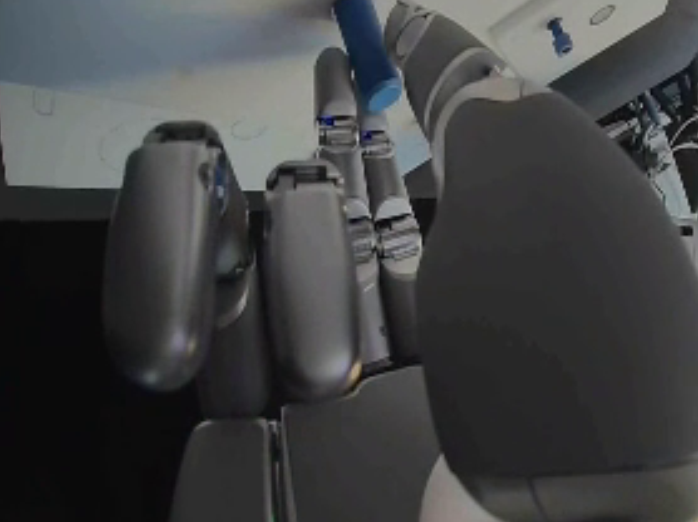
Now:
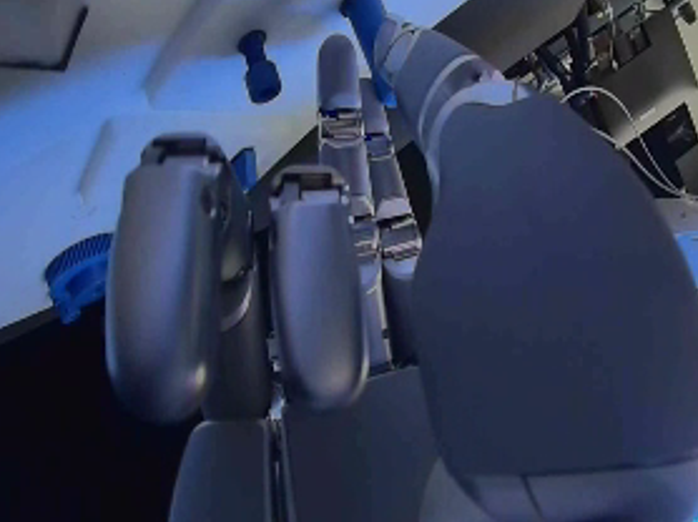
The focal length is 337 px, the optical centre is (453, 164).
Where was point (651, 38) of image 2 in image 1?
out of view
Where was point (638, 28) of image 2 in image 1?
out of view
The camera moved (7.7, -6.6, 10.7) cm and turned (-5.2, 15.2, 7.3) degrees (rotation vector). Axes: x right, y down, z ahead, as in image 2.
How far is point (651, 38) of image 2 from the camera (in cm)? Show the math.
Match in image 1: out of view, so can't triangulate
Estimated depth ≈ 130.2 cm
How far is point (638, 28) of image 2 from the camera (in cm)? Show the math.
Match in image 1: out of view, so can't triangulate
Estimated depth ≈ 132.4 cm
